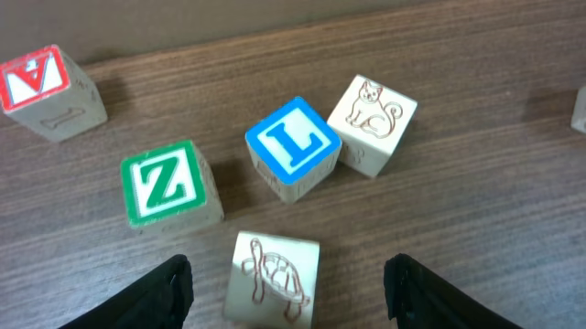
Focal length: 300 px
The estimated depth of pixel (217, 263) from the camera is 13.5 centimeters.
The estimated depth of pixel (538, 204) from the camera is 14.4 centimeters.
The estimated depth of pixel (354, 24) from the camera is 19.0 centimeters.
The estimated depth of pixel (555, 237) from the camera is 13.9 centimeters.
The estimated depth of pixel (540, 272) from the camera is 13.2 centimeters.
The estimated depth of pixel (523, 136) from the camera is 15.9 centimeters.
